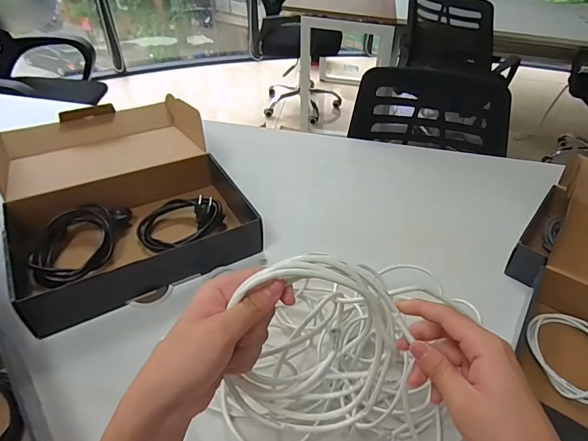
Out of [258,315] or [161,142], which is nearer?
[258,315]

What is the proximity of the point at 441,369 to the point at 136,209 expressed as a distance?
65.6 centimetres

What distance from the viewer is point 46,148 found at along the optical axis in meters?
0.923

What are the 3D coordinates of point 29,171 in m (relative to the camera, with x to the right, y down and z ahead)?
(-0.485, -0.094, 0.837)

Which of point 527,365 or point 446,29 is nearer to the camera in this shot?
point 527,365

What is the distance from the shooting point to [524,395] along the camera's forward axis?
25.4 cm

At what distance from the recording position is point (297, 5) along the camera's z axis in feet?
6.783

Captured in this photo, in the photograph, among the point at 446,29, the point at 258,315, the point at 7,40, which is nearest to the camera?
the point at 258,315

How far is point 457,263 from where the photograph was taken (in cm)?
74.4

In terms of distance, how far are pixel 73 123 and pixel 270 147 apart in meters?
0.423

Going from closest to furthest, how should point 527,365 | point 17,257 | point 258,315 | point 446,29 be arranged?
point 258,315
point 527,365
point 17,257
point 446,29

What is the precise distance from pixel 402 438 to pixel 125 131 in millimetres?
858

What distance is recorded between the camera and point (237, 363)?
0.323m

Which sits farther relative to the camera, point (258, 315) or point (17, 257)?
point (17, 257)

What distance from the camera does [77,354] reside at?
61.4 cm

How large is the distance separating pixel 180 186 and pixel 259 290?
0.570m

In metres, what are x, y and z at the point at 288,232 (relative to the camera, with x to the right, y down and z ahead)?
(-0.005, 0.022, 0.790)

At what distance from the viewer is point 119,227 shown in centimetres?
77.6

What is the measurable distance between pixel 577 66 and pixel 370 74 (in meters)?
1.820

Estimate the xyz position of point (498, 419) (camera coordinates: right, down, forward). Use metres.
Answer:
(0.134, 0.130, 0.248)

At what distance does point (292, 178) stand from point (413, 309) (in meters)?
0.678

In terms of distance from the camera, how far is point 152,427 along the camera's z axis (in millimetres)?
294

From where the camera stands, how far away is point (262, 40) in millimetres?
2428
